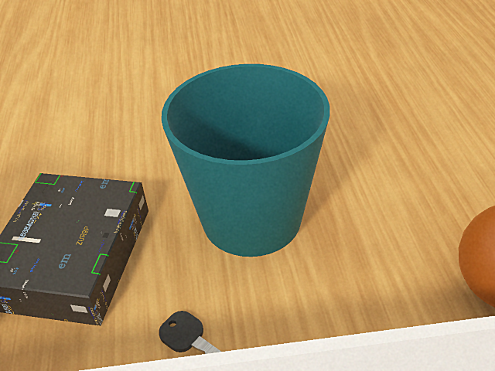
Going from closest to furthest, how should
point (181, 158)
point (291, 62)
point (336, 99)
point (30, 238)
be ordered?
point (181, 158), point (30, 238), point (336, 99), point (291, 62)

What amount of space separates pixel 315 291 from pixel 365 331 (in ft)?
0.115

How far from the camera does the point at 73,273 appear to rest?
0.294m

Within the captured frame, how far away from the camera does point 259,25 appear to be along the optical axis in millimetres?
532

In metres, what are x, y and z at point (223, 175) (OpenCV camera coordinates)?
(-0.012, -0.005, 0.272)

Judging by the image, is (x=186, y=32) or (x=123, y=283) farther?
(x=186, y=32)

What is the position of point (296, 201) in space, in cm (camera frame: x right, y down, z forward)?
(2.7, 0.9, 30.5)

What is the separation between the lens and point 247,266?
1.071ft

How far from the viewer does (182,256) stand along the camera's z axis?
0.334m

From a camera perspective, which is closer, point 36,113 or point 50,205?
point 50,205

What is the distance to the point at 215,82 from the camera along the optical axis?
1.071ft

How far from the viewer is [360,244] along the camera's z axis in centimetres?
33.4

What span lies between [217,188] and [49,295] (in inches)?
4.03

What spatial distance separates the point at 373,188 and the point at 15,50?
1.164 ft

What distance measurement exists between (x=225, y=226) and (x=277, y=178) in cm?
5.0

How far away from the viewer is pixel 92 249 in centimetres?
30.6

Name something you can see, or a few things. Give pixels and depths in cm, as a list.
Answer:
- cup (243, 131): 34.9 cm
- box (69, 246): 30.8 cm

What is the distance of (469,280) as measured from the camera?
28.4cm
